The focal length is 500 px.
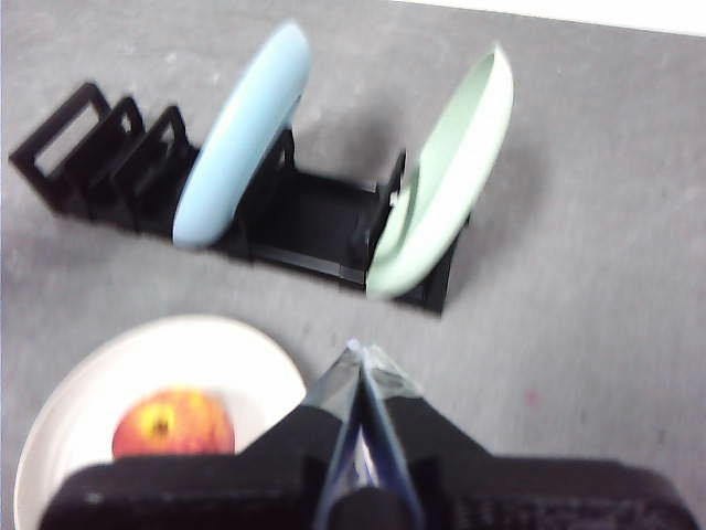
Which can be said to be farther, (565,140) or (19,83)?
(19,83)

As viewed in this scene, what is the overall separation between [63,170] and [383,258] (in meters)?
0.29

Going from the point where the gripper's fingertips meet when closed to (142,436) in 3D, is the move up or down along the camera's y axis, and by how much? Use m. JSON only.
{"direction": "down", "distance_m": 0.078}

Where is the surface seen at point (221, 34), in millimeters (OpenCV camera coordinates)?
(-189, -307, 672)

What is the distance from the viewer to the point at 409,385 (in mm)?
105

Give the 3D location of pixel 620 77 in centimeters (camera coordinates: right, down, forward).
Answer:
(30.0, -21.5, 57.9)

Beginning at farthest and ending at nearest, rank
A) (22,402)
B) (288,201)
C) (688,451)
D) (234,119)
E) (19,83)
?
(19,83), (288,201), (22,402), (688,451), (234,119)

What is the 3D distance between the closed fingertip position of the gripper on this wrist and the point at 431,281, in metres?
0.25

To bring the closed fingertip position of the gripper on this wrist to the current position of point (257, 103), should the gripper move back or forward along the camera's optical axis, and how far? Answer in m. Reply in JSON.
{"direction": "forward", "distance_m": 0.181}

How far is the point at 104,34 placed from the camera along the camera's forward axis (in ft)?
2.25

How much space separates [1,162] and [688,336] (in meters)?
0.69

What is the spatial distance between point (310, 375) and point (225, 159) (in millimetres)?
179

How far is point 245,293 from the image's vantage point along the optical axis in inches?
17.32

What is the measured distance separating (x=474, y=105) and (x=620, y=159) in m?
0.22

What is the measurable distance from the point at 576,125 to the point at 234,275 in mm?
391

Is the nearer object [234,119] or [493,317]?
[234,119]

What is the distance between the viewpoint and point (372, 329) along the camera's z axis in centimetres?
41.4

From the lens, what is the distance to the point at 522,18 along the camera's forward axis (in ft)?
2.17

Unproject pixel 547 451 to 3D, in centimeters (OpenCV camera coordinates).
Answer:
(13.1, 13.2, 35.2)

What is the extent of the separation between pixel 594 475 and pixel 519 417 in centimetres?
33.6

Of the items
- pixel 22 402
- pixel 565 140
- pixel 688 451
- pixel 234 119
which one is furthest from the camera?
pixel 565 140

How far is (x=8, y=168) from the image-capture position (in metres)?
0.54

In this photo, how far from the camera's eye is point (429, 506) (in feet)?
0.21

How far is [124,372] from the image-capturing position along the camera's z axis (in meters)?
0.39

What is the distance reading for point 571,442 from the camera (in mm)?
355

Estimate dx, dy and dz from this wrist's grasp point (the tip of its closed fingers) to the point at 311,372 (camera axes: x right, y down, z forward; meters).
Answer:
(-0.040, 0.061, 0.262)
